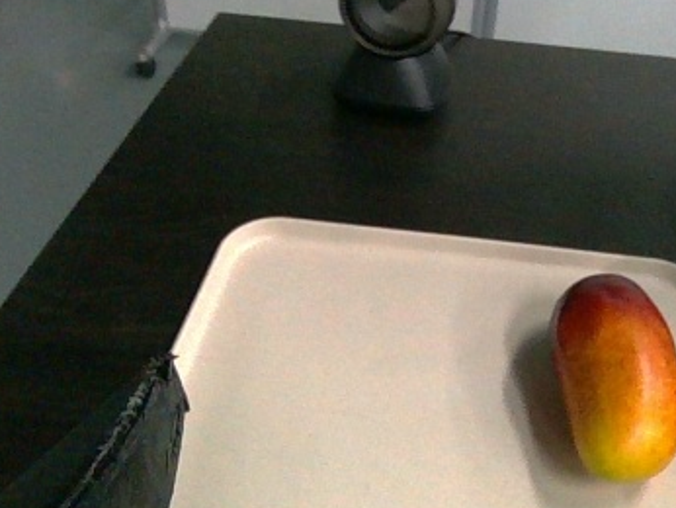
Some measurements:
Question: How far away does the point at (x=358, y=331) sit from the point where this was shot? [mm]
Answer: 460 mm, roughly.

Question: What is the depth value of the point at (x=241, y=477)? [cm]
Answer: 38.9 cm or so.

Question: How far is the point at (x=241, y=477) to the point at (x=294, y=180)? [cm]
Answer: approx 24.4 cm

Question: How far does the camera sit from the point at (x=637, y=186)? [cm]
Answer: About 56.6 cm.

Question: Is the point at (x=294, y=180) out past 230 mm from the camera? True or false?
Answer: true

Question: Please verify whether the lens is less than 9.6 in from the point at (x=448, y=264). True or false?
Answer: false

